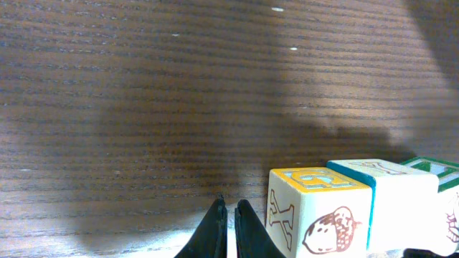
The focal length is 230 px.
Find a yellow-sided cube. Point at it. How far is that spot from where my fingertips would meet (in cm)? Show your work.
Where the fingertips would meet: at (228, 211), depth ≈ 9.5 cm
Yellow-sided cube: at (319, 201), depth ≈ 8.0 cm
Forward = object depth - fingertip depth = 8.0 - 9.5 = -1.5 cm
Right of the fingertips ≈ 3.1 cm
Down from the fingertips ≈ -0.9 cm
Distance = √(forward² + right² + down²) = √((-1.5)² + 3.1² + (-0.9)²) = 3.6 cm
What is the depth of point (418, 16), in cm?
11.7
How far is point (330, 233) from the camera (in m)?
0.082
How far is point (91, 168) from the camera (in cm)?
9.0
